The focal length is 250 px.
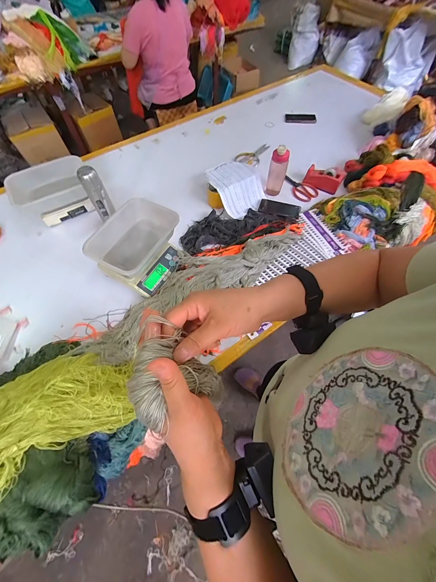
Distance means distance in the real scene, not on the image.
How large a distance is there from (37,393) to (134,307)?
328 millimetres

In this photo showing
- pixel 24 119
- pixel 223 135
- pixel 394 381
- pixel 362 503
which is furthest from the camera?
pixel 24 119

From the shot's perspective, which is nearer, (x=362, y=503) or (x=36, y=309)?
(x=362, y=503)

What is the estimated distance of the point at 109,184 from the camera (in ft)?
4.45

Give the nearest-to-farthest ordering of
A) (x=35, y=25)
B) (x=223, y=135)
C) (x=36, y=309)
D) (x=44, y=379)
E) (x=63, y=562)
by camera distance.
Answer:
1. (x=44, y=379)
2. (x=36, y=309)
3. (x=63, y=562)
4. (x=223, y=135)
5. (x=35, y=25)

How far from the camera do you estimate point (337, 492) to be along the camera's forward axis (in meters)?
0.18

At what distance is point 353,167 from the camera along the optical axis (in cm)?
111.8

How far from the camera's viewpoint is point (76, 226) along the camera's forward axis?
104.4 centimetres

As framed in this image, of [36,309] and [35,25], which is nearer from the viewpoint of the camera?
[36,309]

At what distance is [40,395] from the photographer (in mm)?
529

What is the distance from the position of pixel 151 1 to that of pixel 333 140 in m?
1.59

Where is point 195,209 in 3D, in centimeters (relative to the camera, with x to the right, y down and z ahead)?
(-14.7, -53.4, 161.4)

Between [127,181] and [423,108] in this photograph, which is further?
[127,181]

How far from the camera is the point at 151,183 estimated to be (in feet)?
4.72

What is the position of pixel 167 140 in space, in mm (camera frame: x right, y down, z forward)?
(-276, -829, 1350)

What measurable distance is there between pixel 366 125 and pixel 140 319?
1571mm

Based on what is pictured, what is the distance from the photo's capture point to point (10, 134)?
2.03m

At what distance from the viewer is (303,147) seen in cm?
143.8

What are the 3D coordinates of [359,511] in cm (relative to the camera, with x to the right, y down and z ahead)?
(9.7, 15.3, 17.0)

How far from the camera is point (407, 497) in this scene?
15.0cm

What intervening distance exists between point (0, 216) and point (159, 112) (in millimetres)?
1659

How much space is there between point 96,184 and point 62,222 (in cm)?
29.5

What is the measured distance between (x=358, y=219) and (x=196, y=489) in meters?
0.95
